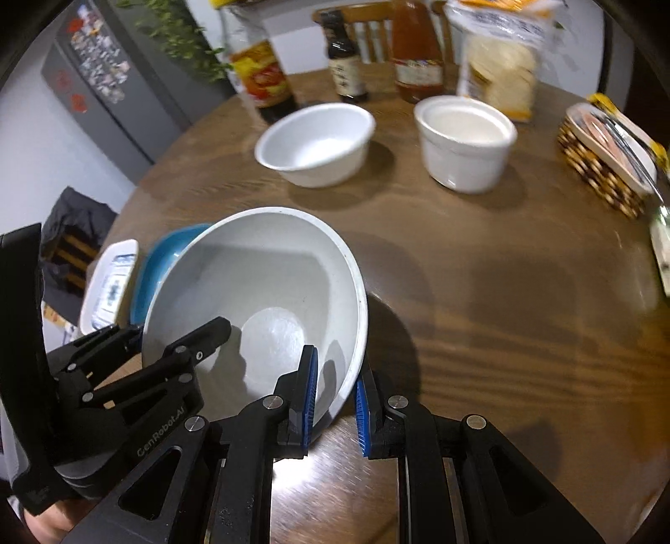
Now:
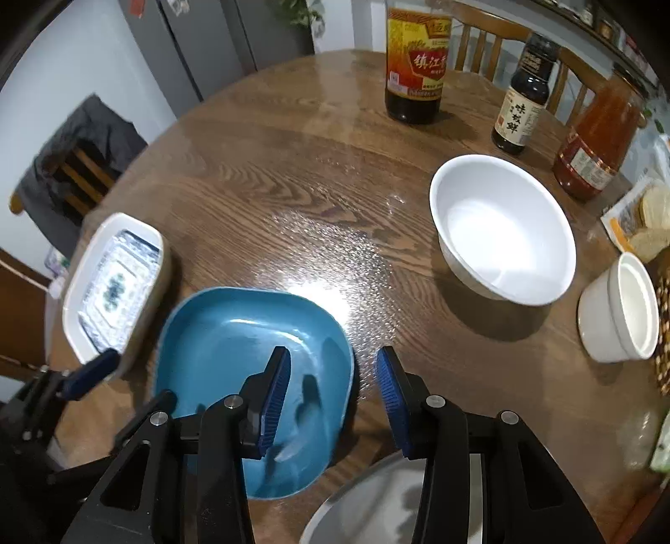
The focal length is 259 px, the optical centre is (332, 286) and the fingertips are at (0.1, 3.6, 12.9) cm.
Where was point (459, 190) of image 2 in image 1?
[290, 142]
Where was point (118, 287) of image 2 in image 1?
[116, 287]
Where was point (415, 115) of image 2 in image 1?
[279, 114]
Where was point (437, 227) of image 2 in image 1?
[270, 167]
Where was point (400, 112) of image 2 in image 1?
[271, 116]
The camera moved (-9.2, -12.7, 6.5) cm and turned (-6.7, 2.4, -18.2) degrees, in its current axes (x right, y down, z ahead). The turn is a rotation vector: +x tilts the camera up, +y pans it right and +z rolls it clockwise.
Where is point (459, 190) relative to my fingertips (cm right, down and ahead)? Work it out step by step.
In image 1: (290, 142)
Lens distortion: too large to triangulate
Depth by eye ≈ 16.8 cm
Right of the camera ≈ 9.6 cm
Down from the camera ≈ -7.2 cm
From the fingertips = (right, down, depth) - fingertips = (9.6, -7.2, 16.8) - (0.1, 3.6, 12.9) = (9.5, -10.8, 3.9) cm
Between the fingers? no
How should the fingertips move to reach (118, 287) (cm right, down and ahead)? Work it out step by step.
In image 1: (116, 287)
Lens distortion: too large to triangulate
Depth by eye ≈ 18.7 cm
Right of the camera ≈ -20.7 cm
Down from the camera ≈ 0.1 cm
From the fingertips = (right, down, depth) - fingertips = (-20.7, 0.1, 18.7) - (0.1, 3.6, 12.9) = (-20.8, -3.5, 5.8) cm
Between the fingers? no
